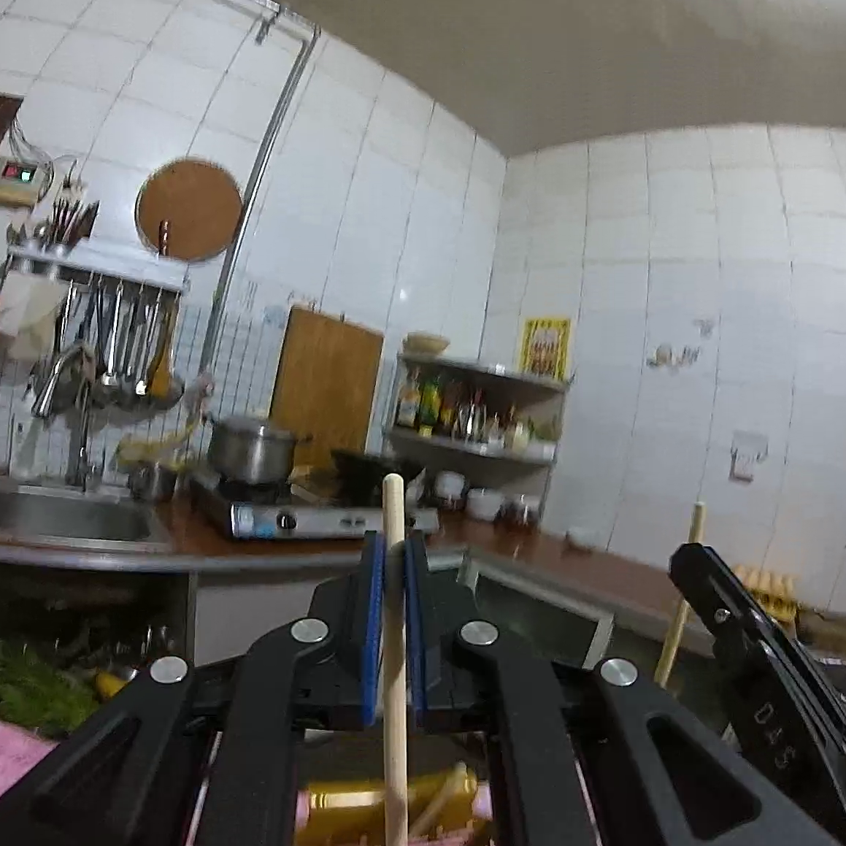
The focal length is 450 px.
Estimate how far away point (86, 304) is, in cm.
105.2
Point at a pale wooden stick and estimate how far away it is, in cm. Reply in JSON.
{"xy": [393, 485], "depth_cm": 13.6}
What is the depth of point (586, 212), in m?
1.851
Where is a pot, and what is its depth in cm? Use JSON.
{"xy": [252, 452], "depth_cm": 114.2}
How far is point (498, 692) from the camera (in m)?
0.063
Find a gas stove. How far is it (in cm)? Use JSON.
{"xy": [288, 511], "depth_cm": 108.4}
